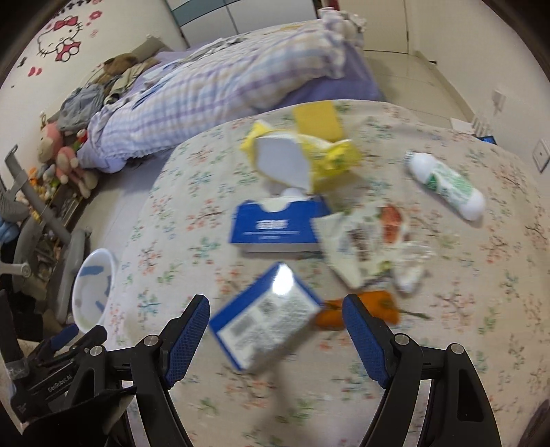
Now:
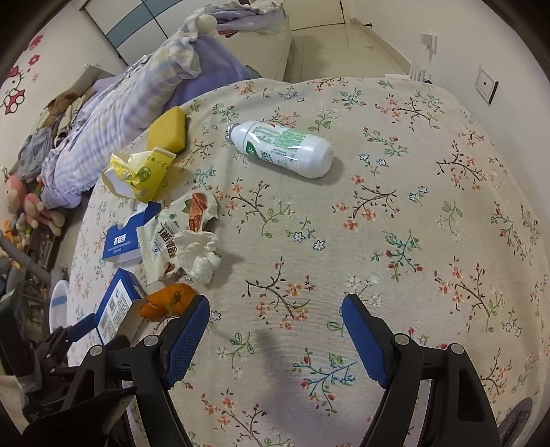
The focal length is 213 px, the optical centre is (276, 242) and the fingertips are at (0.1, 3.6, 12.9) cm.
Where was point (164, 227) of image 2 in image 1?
[358, 228]
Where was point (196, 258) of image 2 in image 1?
[411, 268]
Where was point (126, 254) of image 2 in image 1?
[281, 245]
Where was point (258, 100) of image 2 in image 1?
[411, 130]
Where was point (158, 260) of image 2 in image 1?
[352, 262]
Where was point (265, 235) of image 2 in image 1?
[444, 257]
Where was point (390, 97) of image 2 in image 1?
[501, 166]
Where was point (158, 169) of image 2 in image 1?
[348, 162]
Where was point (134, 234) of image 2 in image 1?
[305, 225]
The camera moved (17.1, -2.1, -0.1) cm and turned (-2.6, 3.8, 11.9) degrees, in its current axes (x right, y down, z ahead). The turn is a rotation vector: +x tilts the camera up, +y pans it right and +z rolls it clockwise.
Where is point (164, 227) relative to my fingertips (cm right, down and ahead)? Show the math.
In image 1: (358, 228)
Lens distortion: too large to triangulate
Estimated depth ~ 19.3 cm
Right of the camera ~ -11.3 cm
Down from the camera ~ -1.5 cm
Offset = (right, down, depth) - fingertips = (-11.3, -1.5, 19.3) - (0.1, 3.6, 12.9) = (-11.4, -5.1, 6.4) cm
Is that point where the fingertips would close? no
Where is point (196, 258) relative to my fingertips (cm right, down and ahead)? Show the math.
In image 1: (411, 268)
Lens distortion: too large to triangulate
Estimated depth ~ 16.3 cm
Right of the camera ~ -6.6 cm
Down from the camera ~ 1.3 cm
Offset = (right, down, depth) - fingertips = (-6.6, 1.3, 16.3) - (0.1, 3.6, 12.9) = (-6.7, -2.3, 3.4) cm
Is that point where the fingertips would close? no
